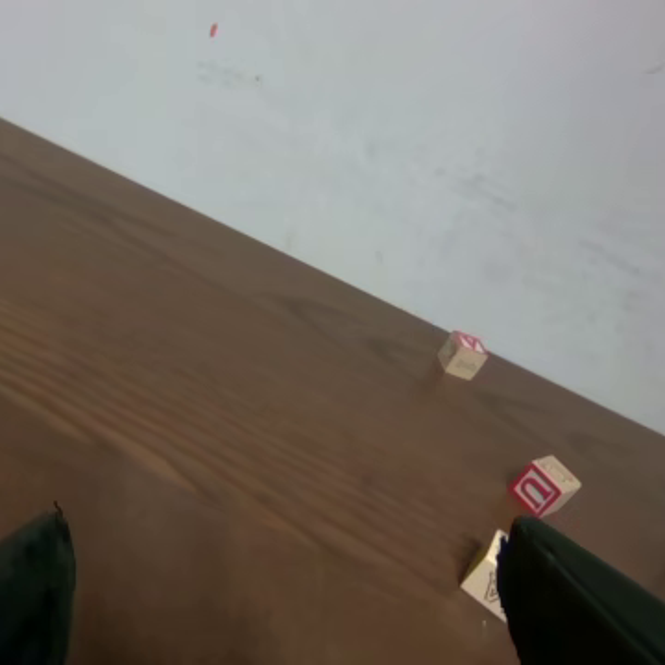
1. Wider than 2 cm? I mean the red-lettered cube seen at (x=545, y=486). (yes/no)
Yes.
